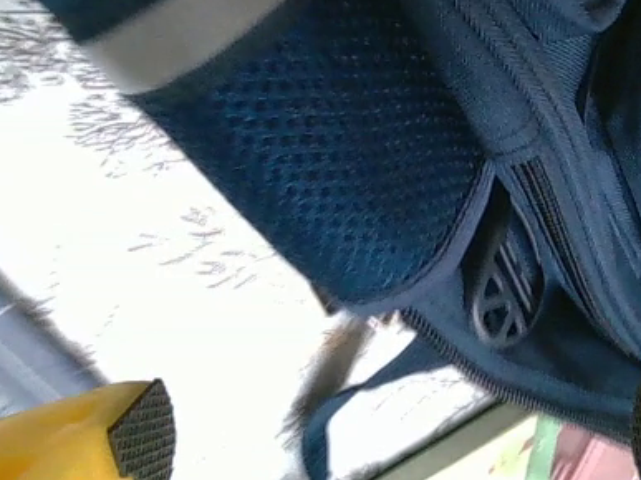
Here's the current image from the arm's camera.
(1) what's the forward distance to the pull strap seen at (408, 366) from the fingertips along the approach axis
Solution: 0.139m
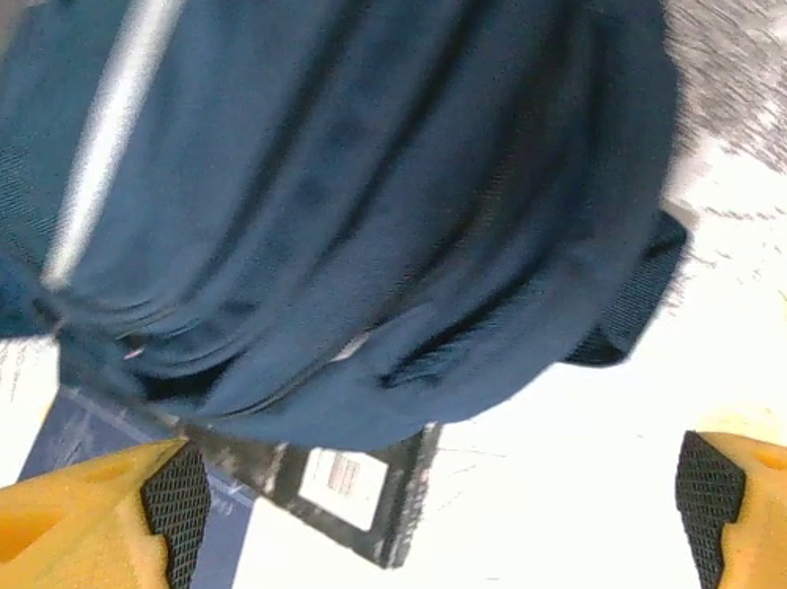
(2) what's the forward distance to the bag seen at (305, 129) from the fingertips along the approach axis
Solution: 0.088m
